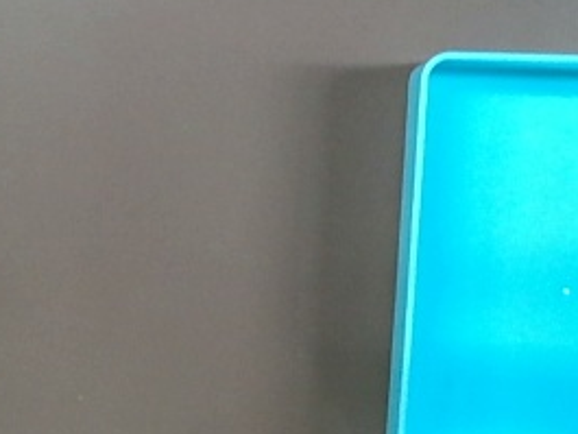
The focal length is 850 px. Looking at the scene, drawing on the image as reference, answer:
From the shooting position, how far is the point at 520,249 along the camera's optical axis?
57.1cm

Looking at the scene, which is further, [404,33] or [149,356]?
[149,356]

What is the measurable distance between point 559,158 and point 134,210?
0.281m

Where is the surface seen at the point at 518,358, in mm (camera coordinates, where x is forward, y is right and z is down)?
(586, 152, 95)

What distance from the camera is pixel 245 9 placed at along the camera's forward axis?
0.538 metres

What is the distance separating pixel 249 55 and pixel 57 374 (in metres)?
0.258

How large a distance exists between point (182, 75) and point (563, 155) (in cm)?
25.3

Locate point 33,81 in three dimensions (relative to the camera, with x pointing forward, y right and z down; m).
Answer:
(0.544, -0.169, -0.090)

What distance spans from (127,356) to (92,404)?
4.4cm

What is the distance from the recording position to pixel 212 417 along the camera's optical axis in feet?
1.949

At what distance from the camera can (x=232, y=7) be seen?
537 mm

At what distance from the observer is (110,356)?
58.4 centimetres

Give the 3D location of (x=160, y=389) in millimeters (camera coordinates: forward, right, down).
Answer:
(590, -90, 120)

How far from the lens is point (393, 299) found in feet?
1.895

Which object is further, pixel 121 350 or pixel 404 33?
pixel 121 350

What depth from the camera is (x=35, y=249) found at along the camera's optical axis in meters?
0.568

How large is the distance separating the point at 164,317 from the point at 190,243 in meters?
0.056

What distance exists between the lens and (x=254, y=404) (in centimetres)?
59.2

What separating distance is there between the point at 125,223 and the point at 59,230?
0.045m

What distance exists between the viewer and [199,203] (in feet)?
1.847
